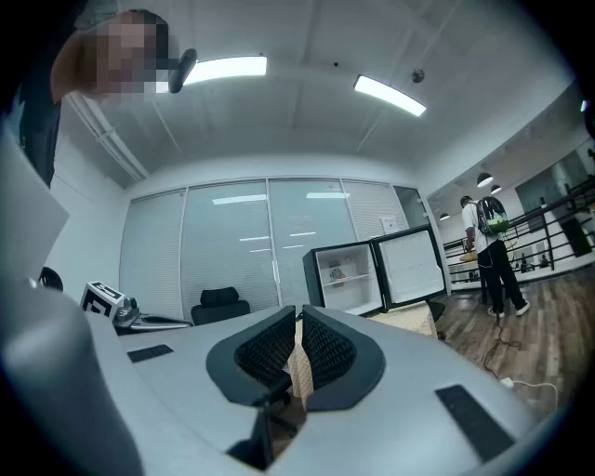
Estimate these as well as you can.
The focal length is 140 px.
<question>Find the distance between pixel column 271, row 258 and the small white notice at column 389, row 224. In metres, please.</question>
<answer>1.846 m</answer>
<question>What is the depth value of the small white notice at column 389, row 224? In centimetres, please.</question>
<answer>199.6 cm</answer>
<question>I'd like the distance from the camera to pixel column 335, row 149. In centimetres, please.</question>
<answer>228.4 cm</answer>
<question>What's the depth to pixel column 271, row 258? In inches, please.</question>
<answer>60.5 in</answer>
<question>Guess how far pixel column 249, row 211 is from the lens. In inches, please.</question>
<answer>65.2 in</answer>
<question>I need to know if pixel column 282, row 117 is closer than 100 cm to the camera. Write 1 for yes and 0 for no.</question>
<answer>0</answer>
